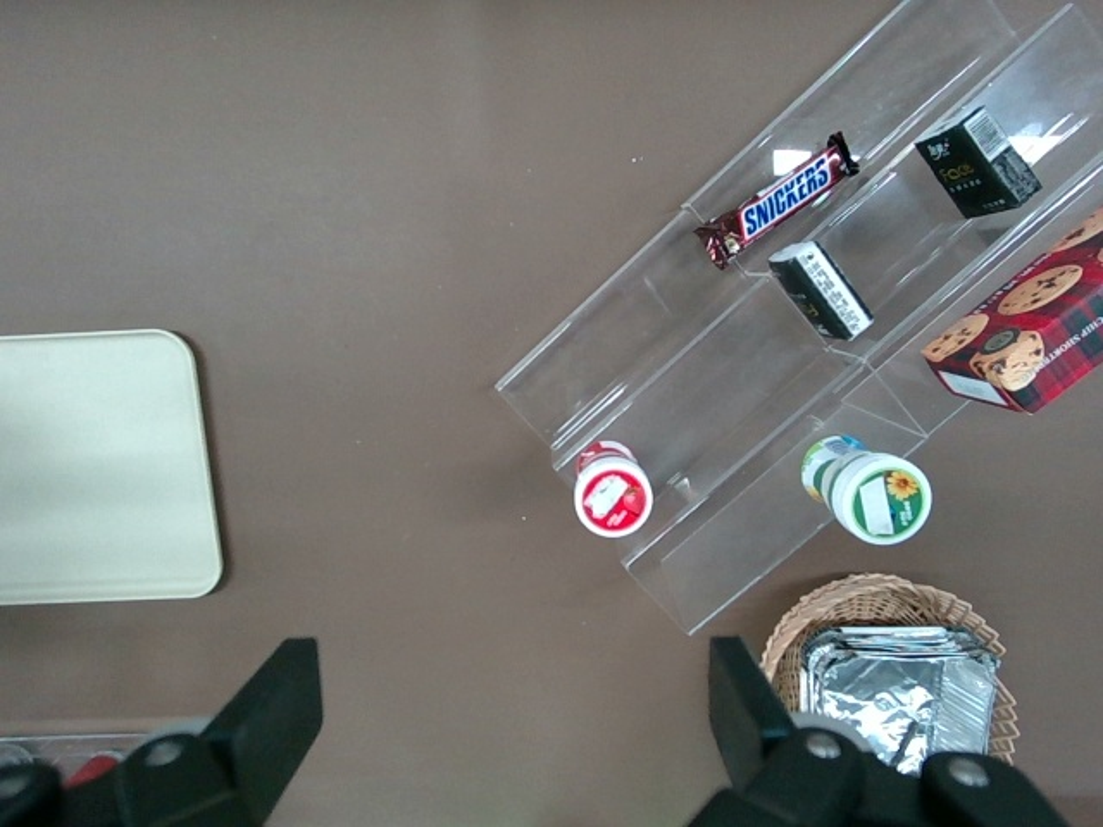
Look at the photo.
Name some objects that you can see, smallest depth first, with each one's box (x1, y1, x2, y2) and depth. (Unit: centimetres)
- white green plastic container: [801, 436, 932, 544], 37.6 cm
- chocolate bar: [769, 241, 872, 341], 43.7 cm
- chocolate bar: [695, 133, 858, 269], 51.7 cm
- clear plastic container: [622, 155, 1103, 632], 56.9 cm
- clear plastic container: [496, 0, 1019, 446], 61.4 cm
- clear plastic tiered shelf: [496, 0, 1103, 632], 62.6 cm
- wicker basket: [762, 574, 1019, 763], 63.8 cm

